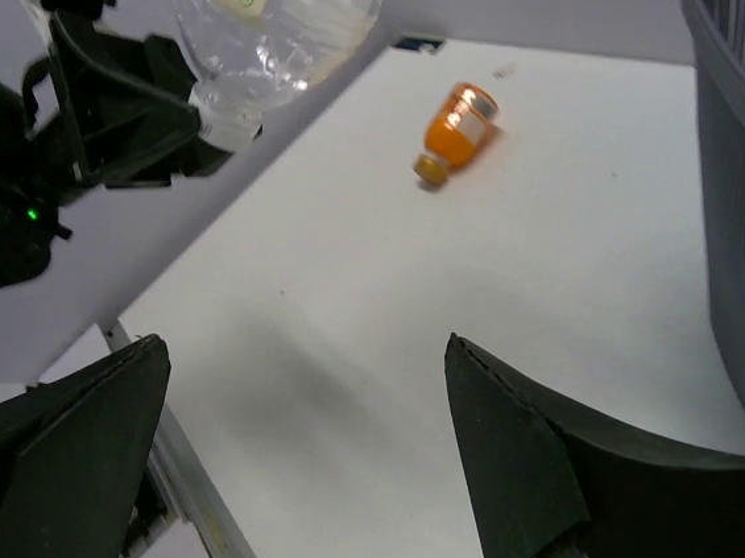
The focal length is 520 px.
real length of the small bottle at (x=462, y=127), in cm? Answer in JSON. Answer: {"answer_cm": 12.4}
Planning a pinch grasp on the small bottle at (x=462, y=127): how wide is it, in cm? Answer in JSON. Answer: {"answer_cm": 6.6}
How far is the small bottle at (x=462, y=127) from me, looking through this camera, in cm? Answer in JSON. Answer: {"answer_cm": 61.5}
